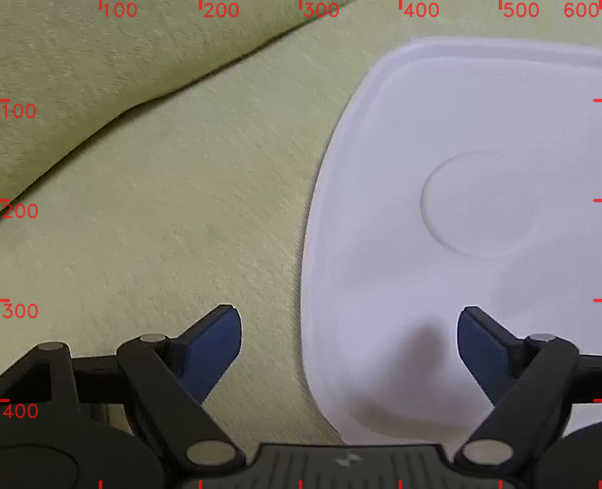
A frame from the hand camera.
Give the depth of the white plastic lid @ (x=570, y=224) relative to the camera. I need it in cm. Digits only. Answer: 17.3
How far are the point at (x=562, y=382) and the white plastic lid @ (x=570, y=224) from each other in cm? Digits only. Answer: 12.0
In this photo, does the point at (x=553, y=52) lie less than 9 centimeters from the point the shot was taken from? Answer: Nope.
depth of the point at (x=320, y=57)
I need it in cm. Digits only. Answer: 28.9
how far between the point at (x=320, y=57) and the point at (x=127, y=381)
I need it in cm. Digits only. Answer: 25.5
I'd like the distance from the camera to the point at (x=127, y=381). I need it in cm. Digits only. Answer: 8.7
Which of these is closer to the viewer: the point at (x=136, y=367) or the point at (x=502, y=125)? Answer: point at (x=136, y=367)
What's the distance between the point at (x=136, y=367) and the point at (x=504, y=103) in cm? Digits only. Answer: 20.7
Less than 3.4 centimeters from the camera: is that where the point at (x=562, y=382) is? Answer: Nope.
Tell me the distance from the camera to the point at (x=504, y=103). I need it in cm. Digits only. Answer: 21.4
